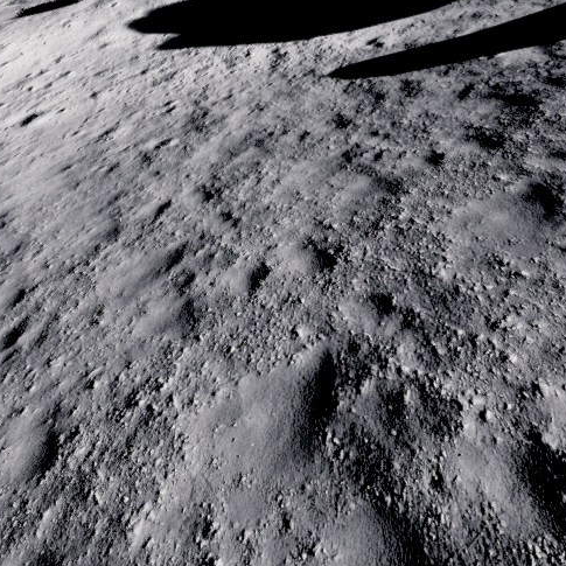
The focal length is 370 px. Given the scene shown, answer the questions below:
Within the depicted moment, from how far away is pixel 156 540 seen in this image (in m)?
3.10

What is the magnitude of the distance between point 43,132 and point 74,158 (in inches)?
164

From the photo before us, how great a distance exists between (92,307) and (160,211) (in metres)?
3.04

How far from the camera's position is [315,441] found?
11.0 feet

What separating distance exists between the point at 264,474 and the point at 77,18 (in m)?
33.9

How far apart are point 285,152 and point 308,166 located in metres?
1.34

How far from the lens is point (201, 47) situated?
855 inches

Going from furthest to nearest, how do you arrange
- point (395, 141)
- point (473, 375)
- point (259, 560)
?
1. point (395, 141)
2. point (473, 375)
3. point (259, 560)

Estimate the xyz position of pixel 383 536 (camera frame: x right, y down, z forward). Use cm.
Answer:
(74, 185, 261)

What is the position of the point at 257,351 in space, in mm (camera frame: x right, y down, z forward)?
(-293, 832, 4439)

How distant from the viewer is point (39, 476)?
4000mm

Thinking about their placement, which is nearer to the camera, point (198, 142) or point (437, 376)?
point (437, 376)

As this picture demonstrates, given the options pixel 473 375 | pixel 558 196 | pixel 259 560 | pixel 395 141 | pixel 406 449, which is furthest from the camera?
pixel 395 141

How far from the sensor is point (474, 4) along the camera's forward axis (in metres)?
16.8

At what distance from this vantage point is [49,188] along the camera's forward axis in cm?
1138

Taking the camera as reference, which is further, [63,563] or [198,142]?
[198,142]

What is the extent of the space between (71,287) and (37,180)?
23.5ft

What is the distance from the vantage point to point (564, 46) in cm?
997

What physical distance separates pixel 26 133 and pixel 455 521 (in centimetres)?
1937

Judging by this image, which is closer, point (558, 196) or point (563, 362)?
point (563, 362)

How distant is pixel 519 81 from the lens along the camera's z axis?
8.90 metres

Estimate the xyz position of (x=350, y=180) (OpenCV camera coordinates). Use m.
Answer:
(1.33, -1.97, 7.24)

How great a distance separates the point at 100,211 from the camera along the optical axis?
940 cm
